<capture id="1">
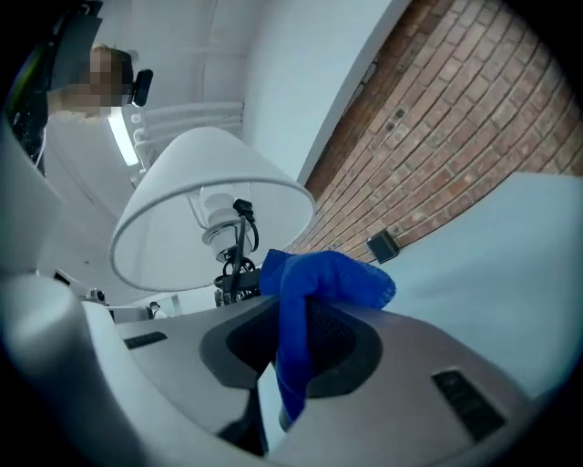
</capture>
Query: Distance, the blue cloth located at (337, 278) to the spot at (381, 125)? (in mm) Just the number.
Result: 718
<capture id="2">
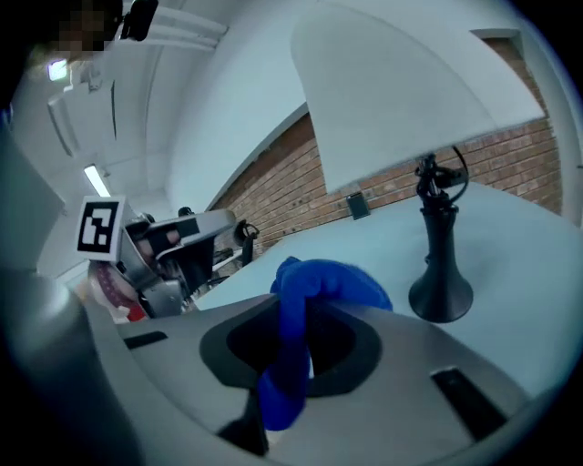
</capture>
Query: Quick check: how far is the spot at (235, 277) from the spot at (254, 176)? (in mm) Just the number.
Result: 866
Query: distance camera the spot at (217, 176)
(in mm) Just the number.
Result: 1260
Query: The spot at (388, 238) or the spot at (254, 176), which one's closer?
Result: spot at (388, 238)
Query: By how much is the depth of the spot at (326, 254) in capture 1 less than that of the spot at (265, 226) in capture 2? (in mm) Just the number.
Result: 1225
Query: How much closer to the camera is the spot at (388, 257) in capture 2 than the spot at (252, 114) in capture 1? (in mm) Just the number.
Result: 867
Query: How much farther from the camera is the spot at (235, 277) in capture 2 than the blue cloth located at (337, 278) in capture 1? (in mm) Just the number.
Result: 602
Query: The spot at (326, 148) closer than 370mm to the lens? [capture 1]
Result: no
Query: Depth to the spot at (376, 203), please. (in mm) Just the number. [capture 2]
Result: 715
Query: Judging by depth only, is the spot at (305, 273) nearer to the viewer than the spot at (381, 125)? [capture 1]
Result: yes
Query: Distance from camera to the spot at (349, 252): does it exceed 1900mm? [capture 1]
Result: no
